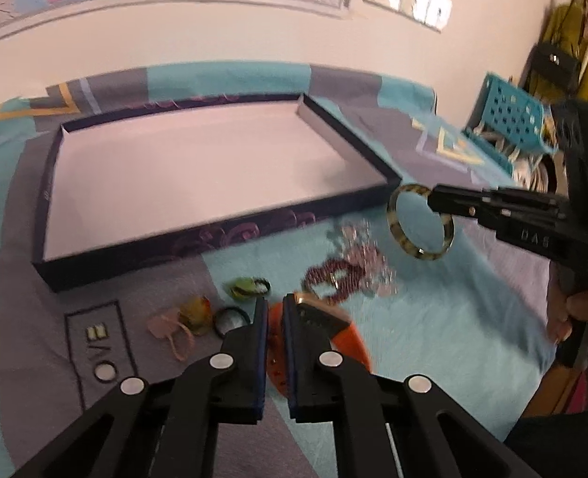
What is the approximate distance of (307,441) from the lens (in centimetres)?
12.7

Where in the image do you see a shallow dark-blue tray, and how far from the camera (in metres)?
(49, 190), 0.163 metres

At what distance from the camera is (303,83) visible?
419mm

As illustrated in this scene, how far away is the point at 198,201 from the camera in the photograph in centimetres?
21.8

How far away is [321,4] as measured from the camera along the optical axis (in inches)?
13.41

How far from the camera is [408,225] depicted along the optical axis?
261mm

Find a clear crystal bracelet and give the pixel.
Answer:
(359, 232)

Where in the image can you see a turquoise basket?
(504, 120)

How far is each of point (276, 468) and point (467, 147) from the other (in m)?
0.556

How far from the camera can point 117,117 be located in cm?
24.2

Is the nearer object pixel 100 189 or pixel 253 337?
pixel 253 337

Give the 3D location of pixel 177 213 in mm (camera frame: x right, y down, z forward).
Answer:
(-89, -19, 206)

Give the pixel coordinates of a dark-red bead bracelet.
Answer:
(331, 279)

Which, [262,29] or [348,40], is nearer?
[262,29]

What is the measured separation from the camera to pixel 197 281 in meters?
0.176

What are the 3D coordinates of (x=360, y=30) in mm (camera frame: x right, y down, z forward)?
(126, -365, 404)

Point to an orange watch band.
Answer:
[345,340]

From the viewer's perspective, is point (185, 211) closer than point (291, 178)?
Yes

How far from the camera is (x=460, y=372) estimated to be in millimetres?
170

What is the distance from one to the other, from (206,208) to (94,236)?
0.296 feet

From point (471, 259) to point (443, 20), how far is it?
558 millimetres

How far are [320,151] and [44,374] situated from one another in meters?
0.320

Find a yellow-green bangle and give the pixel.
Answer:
(395, 220)
